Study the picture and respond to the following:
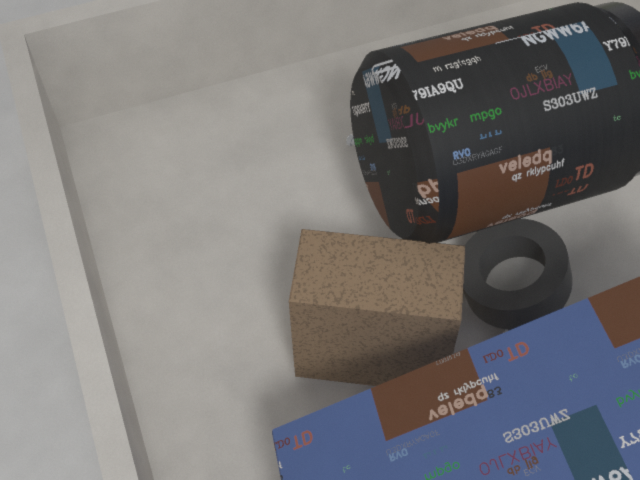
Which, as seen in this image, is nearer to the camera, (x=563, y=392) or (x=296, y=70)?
(x=563, y=392)

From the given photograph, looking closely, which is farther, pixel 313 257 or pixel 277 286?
pixel 277 286

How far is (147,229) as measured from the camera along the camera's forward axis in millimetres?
476

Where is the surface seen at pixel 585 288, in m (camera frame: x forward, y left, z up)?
(0.452, -0.135, -0.025)

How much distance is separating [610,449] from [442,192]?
0.389 ft

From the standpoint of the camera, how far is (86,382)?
1.142 feet

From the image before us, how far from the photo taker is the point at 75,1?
1.911 ft

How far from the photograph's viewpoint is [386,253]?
0.377m

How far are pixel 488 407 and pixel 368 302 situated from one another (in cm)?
7.4

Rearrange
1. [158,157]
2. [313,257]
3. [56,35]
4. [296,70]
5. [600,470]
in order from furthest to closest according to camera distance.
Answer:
[296,70] → [158,157] → [56,35] → [313,257] → [600,470]

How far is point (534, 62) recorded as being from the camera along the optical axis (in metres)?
0.361

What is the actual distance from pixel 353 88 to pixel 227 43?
0.453 feet

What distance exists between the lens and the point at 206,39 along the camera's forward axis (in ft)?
1.654

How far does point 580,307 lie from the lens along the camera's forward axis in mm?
319

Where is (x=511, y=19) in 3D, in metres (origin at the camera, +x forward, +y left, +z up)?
(0.387, -0.084, 0.096)

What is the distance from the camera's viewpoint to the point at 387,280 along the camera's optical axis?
14.57 inches

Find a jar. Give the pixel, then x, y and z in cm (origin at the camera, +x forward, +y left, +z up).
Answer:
[499, 119], at (35.3, -7.1, 4.8)

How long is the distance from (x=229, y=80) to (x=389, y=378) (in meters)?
0.220
